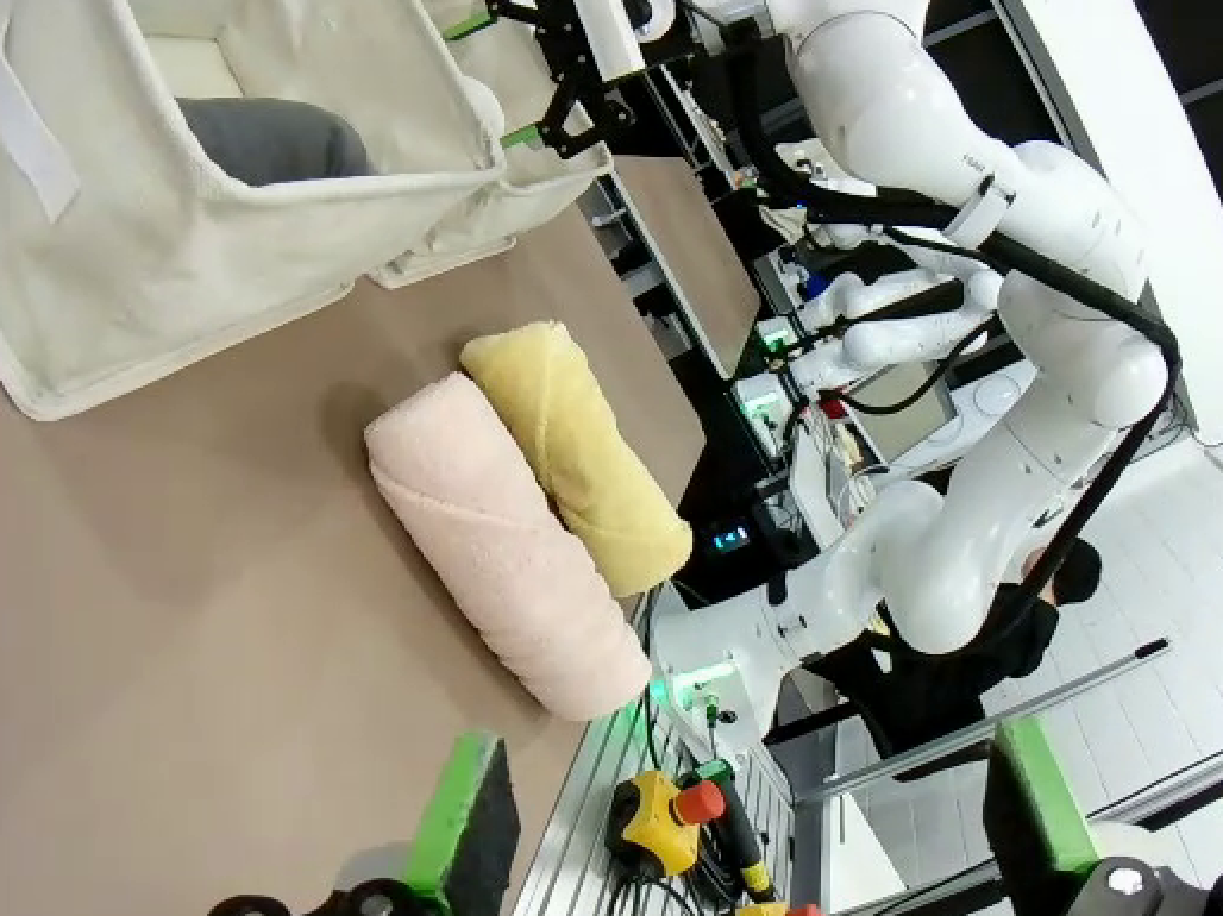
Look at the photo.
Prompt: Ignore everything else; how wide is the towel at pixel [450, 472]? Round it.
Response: 7 cm.

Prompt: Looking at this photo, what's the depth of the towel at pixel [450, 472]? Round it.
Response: 43 cm.

